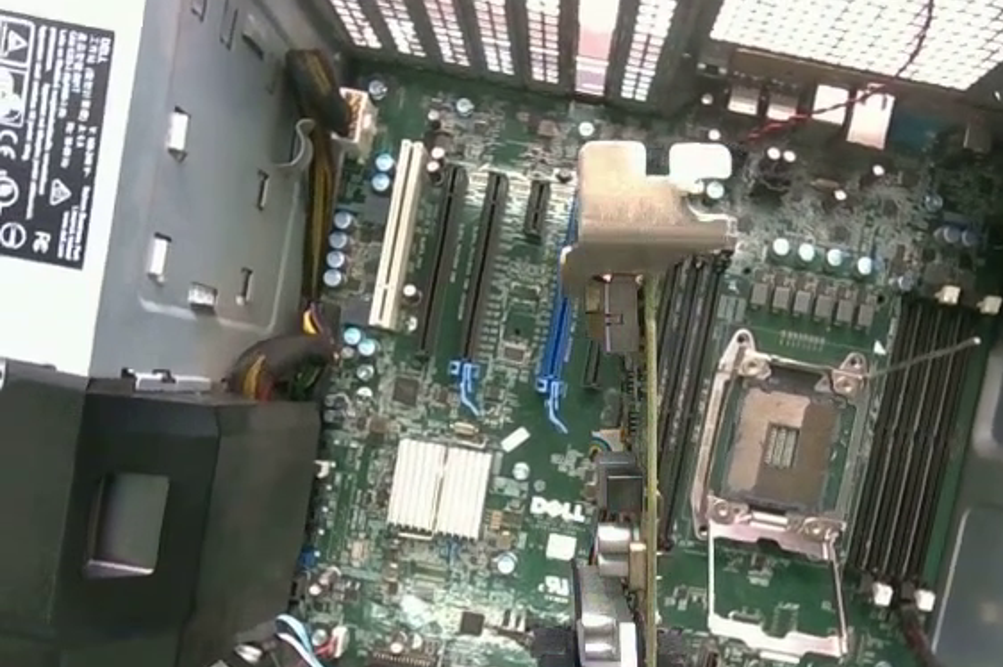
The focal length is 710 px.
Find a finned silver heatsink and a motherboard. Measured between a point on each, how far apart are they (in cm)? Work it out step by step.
Finned silver heatsink: pixel (438, 493), depth ≈ 33.2 cm
Motherboard: pixel (823, 354), depth ≈ 33.9 cm
Offset in the image plane ≈ 19.7 cm
Depth offset = 33.9 − 33.2 = 0.7 cm
Straight-line distance = √(offset in the image plane² + depth offset²) = √(19.7² + 0.7²) = 19.7 cm
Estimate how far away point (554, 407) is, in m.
0.33
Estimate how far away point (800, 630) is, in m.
0.35
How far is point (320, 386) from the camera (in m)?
0.31
